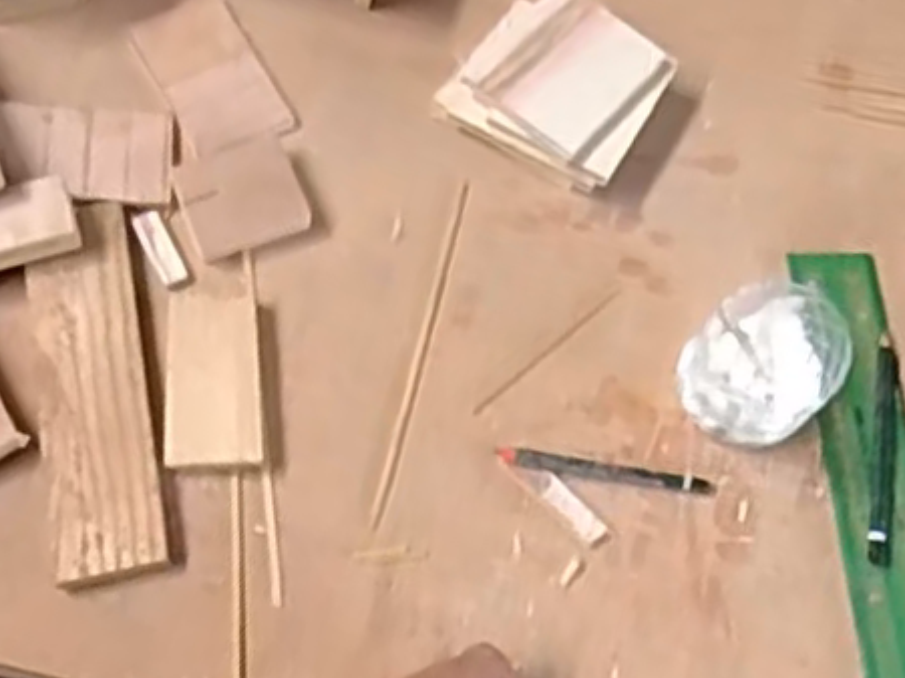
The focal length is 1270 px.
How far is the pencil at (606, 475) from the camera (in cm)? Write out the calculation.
Edges: (498, 454), (713, 490)
True size across the line of sight ≈ 10.7 cm
Size in pixels = √((713 − 498)² + (490 − 454)²) = 218 px
Depth = focal length × true size / size in pixels = 1270 × 10.7 / 218 = 62.3 cm
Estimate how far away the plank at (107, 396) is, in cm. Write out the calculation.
Edges: (83, 205), (129, 576)
True size across the line of sight ≈ 18.2 cm
Size in pixels = √((129 − 83)² + (576 − 205)²) = 374 px
Depth = focal length × true size / size in pixels = 1270 × 18.2 / 374 = 61.8 cm
